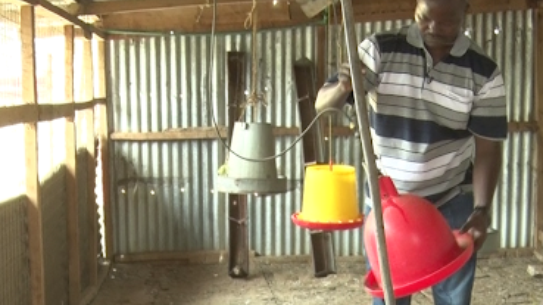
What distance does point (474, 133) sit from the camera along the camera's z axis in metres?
3.64

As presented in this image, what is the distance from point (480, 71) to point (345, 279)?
16.1 feet

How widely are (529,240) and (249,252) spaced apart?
279cm

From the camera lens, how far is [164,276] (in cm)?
867

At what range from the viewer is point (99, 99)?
8.83m

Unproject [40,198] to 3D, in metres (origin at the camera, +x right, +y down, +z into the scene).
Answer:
(-1.34, 0.27, 5.34)

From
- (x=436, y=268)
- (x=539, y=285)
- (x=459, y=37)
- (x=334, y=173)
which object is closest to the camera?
(x=436, y=268)

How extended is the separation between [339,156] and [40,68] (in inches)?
132

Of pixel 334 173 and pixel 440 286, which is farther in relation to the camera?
pixel 334 173

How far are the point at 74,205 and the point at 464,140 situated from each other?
408 centimetres

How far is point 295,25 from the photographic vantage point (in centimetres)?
912

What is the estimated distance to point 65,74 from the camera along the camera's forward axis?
23.5 feet

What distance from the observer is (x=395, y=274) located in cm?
233

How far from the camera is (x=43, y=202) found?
19.6 ft

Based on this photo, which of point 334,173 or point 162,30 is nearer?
point 334,173

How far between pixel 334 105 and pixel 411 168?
53 centimetres

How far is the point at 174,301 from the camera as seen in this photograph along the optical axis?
24.9 feet

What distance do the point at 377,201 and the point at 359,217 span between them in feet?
11.2

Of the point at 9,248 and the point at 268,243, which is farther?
the point at 268,243

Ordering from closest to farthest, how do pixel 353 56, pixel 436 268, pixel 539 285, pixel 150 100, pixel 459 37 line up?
pixel 353 56 < pixel 436 268 < pixel 459 37 < pixel 539 285 < pixel 150 100

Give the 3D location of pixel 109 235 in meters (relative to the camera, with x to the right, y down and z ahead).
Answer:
(-1.62, 0.82, 9.18)

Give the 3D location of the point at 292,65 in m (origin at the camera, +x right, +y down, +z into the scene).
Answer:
(0.20, -0.84, 8.98)

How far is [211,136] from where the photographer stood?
29.8 ft
